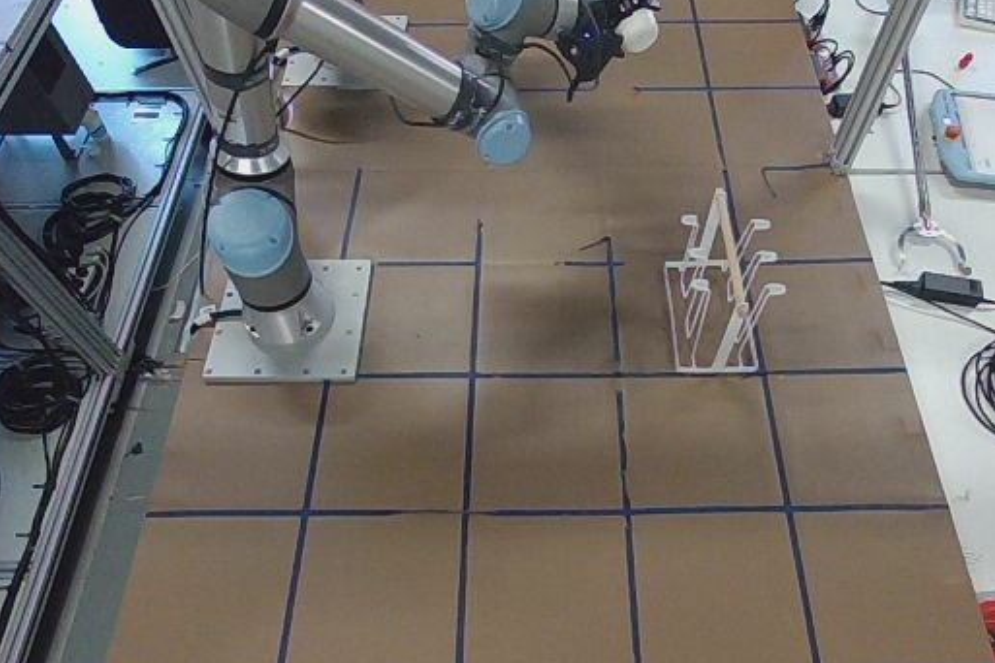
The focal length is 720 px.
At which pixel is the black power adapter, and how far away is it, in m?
(959, 289), 1.339 m
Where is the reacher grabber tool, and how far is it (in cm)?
(926, 229), 141.7 cm
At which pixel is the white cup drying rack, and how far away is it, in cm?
(716, 313), 123.6 cm
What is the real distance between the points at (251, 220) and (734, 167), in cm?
91.6
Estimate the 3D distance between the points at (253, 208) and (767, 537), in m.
0.888
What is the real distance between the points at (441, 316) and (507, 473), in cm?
32.4
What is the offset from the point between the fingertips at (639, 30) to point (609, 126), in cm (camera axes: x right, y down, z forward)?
-1.3, 2.1, 34.2
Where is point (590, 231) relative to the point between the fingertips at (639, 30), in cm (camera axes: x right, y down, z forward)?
-6.4, 27.6, 19.4
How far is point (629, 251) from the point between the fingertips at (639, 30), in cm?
35.8
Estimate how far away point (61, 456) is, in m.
1.855
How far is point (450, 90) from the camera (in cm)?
89.8
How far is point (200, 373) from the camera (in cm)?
118.5
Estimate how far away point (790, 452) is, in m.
1.109
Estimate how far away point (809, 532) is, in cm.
104.3
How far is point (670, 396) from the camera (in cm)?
116.3
